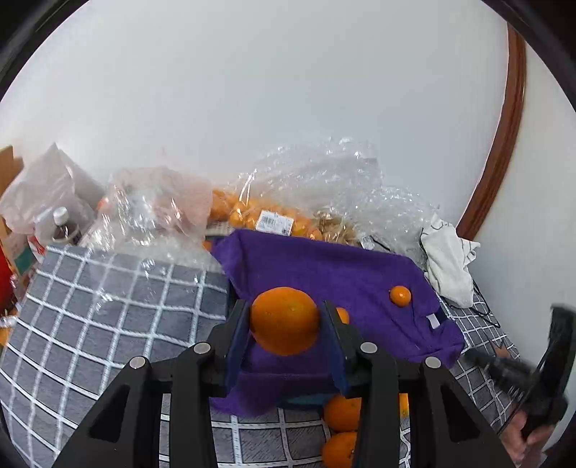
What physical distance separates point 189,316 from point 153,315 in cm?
4.1

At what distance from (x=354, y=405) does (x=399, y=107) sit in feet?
1.74

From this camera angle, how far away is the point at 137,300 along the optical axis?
0.670ft

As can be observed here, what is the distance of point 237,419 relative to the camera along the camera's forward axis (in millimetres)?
146

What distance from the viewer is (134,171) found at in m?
0.27

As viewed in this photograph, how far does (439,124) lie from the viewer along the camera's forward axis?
1.262ft

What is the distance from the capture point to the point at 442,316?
282 millimetres

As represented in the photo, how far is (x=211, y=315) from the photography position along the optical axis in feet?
0.74

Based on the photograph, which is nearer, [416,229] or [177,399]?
[177,399]

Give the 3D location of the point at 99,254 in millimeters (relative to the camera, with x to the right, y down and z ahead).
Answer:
(-232, 7, 206)

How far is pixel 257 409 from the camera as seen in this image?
15.3 cm

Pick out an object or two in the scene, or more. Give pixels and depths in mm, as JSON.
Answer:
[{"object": "grey bedcover", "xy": [108, 306], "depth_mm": 183}, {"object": "deep purple towel", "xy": [335, 274], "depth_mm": 338}]

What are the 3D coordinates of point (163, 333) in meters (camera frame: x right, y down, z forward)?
(-0.121, 0.084, 0.185)

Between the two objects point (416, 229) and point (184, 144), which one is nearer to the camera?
point (184, 144)

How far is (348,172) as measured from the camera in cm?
42.2

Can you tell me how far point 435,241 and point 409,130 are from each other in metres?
0.26

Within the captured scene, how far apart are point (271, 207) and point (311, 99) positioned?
22.6 cm

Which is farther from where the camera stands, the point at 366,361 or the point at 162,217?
the point at 162,217
